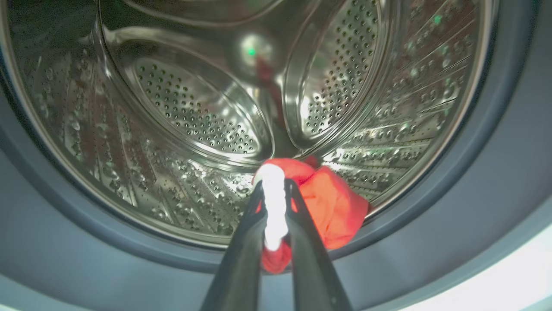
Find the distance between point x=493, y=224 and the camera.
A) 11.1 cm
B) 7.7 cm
A

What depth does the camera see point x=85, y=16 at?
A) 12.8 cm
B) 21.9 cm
B

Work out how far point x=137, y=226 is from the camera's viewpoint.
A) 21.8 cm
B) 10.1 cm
A

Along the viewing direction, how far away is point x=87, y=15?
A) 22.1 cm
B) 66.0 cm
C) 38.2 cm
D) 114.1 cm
A

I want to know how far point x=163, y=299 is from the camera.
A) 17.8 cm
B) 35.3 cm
A

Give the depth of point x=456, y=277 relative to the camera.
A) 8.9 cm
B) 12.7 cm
B

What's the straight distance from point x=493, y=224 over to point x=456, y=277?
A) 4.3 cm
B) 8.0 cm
A

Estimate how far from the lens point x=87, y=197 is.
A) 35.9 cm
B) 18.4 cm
B

